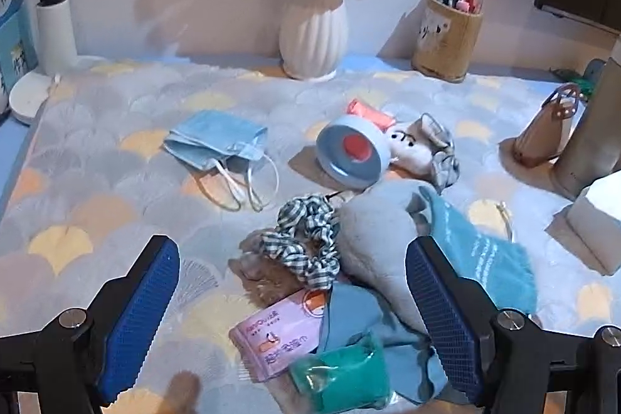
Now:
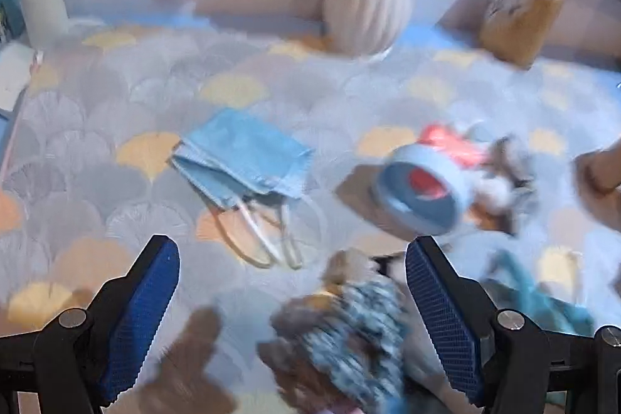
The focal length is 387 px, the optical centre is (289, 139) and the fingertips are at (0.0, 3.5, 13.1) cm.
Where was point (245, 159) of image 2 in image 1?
[218, 136]
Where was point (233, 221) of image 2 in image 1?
[211, 182]
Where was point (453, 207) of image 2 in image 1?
[379, 165]
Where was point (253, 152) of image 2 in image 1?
[224, 132]
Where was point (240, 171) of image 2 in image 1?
[215, 143]
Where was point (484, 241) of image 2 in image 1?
[409, 185]
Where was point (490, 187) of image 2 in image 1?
[413, 151]
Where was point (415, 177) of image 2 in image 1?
[347, 144]
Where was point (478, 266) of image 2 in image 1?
[402, 199]
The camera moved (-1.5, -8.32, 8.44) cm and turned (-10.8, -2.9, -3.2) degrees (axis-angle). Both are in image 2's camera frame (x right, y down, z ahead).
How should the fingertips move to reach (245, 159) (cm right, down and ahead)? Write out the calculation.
Same point in image 1: (218, 136)
Lens distortion: small
Corrected for the turn = (218, 136) rotated by (10.8, 2.9, 3.2) degrees = (239, 59)
Shift in y = 59 − 159 = -100 px
Pixels from centre = 59 − 139 = -80 px
Depth = (focal length × move down − pixels from centre × move ahead) / shift = (387 × (-8.32) − (-80) × 8.44) / (-100) = (-3219.84 − (-675.2)) / (-100) = -2544.64 / (-100) = 25.4 cm
Right of the camera = (x − centre x) × depth / focal length = (245 − 289) × 25.4 / 387 = -2.9 cm
Down from the camera = (y − centre y) × depth / focal length = (159 − 139) × 25.4 / 387 = 1.3 cm
Offset = (right, down, depth) − fingertips = (-2.9, 1.3, 25.4) − (0.0, 3.5, 13.1) = (-2.9, -2.2, 12.3) cm
Between the fingers? no
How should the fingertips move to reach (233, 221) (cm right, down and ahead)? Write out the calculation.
Same point in image 1: (211, 182)
Lens distortion: small
Corrected for the turn = (211, 182) rotated by (10.8, 2.9, 3.2) degrees = (231, 105)
Shift in y = 105 − 221 = -116 px
Pixels from centre = 105 − 139 = -34 px
Depth = (focal length × move down − pixels from centre × move ahead) / shift = (387 × (-8.32) − (-34) × 8.44) / (-116) = (-3219.84 − (-286.96)) / (-116) = -2932.88 / (-116) = 25.3 cm
Right of the camera = (x − centre x) × depth / focal length = (233 − 289) × 25.3 / 387 = -3.7 cm
Down from the camera = (y − centre y) × depth / focal length = (221 − 139) × 25.3 / 387 = 5.4 cm
Offset = (right, down, depth) − fingertips = (-3.7, 5.4, 25.3) − (0.0, 3.5, 13.1) = (-3.7, 1.9, 12.2) cm
Between the fingers? no
